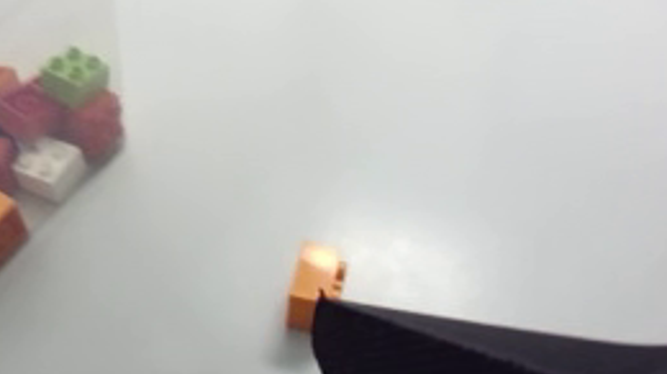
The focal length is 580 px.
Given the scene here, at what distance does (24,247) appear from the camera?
0.986 feet

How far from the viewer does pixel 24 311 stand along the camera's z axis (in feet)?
0.901

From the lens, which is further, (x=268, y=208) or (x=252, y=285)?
(x=268, y=208)

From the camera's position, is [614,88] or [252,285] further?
[614,88]

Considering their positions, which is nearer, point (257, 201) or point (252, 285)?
point (252, 285)

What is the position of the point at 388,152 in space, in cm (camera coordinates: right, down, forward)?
(3.6, -2.1, 37.3)

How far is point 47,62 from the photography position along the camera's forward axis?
0.258 m

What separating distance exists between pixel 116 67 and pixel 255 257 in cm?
13.8

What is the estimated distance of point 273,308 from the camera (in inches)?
11.57

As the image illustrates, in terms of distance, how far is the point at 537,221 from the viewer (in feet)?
1.135

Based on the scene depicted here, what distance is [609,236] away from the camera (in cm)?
34.2

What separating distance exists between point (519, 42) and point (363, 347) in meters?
0.432

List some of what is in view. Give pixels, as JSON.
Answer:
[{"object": "small orange duplo brick", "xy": [314, 285]}]

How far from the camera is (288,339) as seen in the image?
0.283 m

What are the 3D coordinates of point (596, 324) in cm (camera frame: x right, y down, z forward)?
(15.5, 7.5, 30.1)

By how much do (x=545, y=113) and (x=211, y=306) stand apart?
0.903ft

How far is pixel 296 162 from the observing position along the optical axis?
1.187 feet

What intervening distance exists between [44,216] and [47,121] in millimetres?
65
